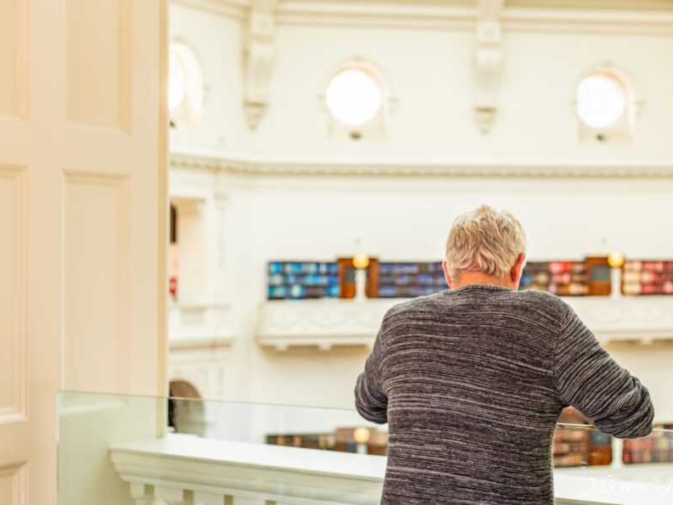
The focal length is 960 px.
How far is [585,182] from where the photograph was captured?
18950mm

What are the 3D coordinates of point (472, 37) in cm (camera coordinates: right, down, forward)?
(259, -409, 1838)

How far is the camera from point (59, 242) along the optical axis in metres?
3.15

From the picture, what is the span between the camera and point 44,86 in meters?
3.13

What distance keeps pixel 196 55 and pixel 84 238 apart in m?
14.2

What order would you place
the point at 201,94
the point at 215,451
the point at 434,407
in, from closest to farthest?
the point at 434,407, the point at 215,451, the point at 201,94

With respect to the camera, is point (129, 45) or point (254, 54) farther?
point (254, 54)

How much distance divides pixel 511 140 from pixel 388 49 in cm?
295

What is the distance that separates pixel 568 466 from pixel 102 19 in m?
2.16

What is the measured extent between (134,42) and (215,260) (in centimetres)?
1411

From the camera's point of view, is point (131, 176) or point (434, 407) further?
point (131, 176)

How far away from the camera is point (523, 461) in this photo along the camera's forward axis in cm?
209

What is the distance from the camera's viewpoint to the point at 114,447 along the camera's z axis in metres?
3.12

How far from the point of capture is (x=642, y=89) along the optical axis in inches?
753

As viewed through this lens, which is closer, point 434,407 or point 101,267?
point 434,407

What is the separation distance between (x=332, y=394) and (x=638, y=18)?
370 inches

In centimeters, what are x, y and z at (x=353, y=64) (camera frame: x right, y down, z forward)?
(32, -358, 1830)

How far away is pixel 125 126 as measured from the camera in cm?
338

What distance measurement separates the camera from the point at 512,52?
18.6 m

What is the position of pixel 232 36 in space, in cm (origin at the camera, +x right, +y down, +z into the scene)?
(-190, -393, 1752)

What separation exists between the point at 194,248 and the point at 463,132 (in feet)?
18.3

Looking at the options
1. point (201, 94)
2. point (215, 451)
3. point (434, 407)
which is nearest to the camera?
point (434, 407)

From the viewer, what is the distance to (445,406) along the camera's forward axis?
2.14m
